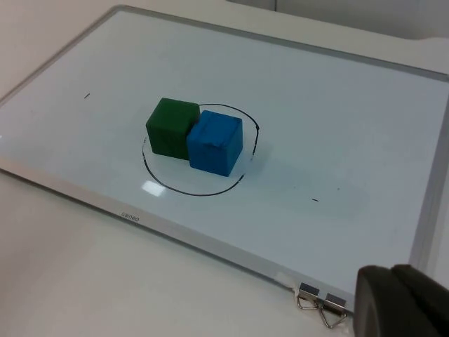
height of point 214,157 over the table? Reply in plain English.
Measured up from the table, point 214,157 is at 3.6 centimeters.
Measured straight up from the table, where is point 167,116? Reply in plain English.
Point 167,116 is 5.6 centimeters above the table.
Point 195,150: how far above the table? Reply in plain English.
Point 195,150 is 4.2 centimeters above the table.
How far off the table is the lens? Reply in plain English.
The lens's height over the table is 37.6 centimeters.
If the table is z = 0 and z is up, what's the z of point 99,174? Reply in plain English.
Point 99,174 is 0.0 centimeters above the table.
